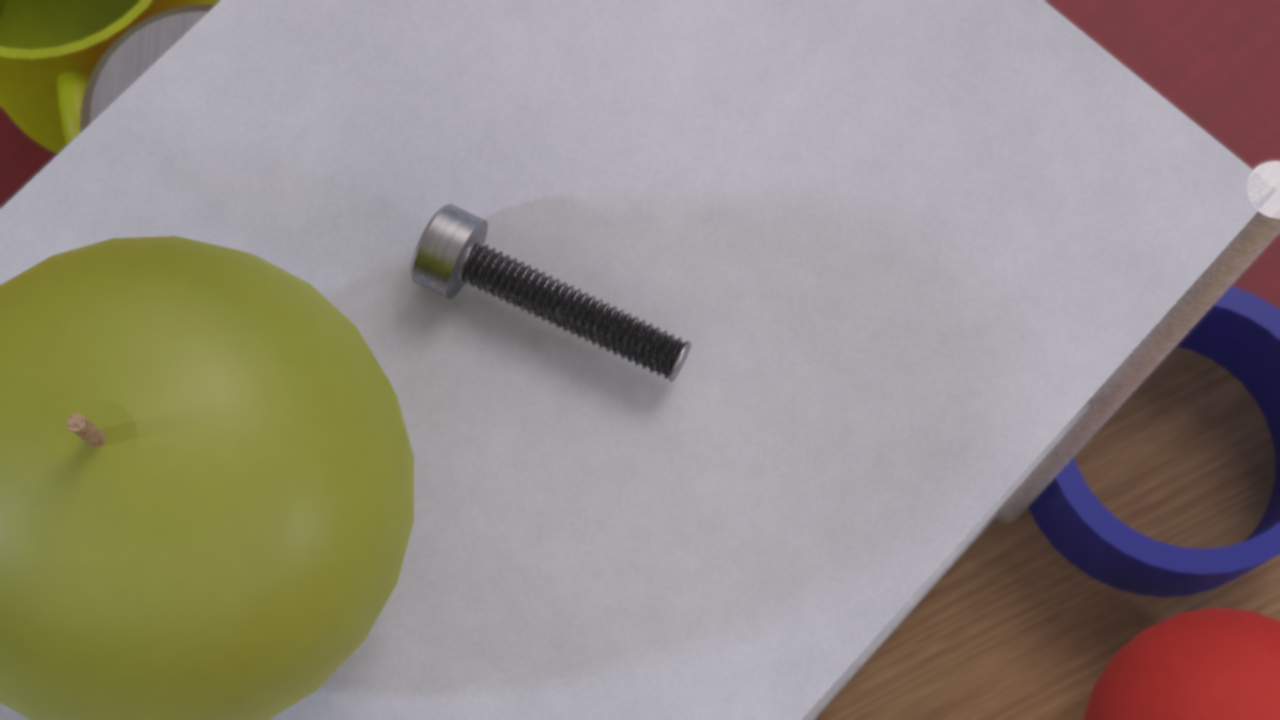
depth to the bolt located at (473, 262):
352 millimetres
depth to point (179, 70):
373 millimetres
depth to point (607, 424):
355 millimetres
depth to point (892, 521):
350 millimetres
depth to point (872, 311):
360 millimetres
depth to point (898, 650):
645 millimetres
